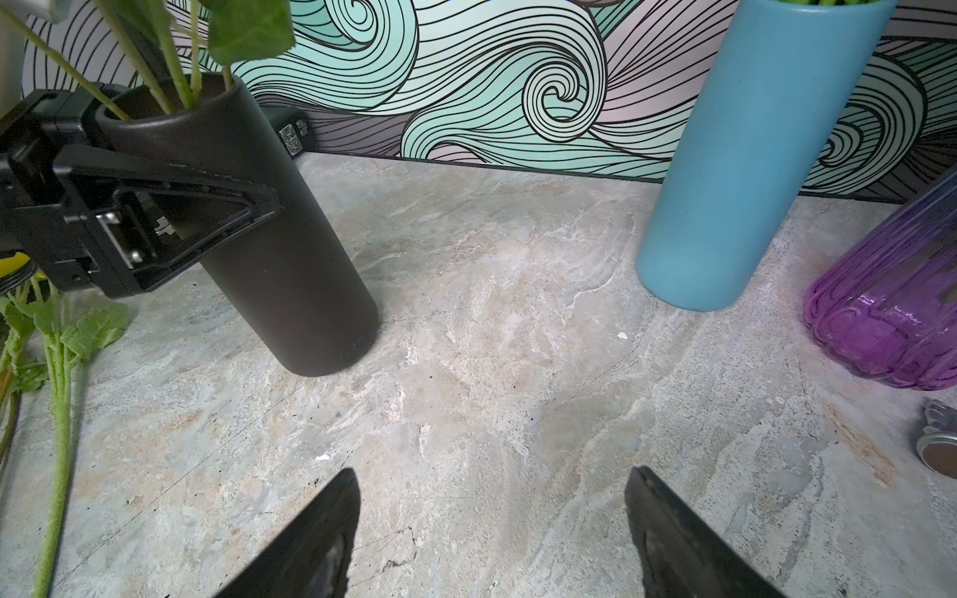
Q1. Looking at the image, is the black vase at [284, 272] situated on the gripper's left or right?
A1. Left

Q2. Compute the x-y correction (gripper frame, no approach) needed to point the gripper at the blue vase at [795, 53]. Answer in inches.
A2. Right by 6.8 in; up by 4.6 in

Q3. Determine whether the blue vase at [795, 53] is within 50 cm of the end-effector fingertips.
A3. Yes

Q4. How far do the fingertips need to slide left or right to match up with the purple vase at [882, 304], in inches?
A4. Right by 11.4 in

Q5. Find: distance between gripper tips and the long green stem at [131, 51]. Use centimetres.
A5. 23.0 cm

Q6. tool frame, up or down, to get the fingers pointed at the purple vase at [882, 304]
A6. Down

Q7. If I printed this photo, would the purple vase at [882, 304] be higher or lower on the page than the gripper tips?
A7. Higher

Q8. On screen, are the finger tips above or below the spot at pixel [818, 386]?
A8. Below

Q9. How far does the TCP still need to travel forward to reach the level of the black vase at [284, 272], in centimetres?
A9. 15.6 cm

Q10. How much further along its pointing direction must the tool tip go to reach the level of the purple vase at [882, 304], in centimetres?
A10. 15.9 cm

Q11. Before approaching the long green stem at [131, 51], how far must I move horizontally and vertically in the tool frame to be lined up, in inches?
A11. Left by 6.4 in; up by 4.4 in

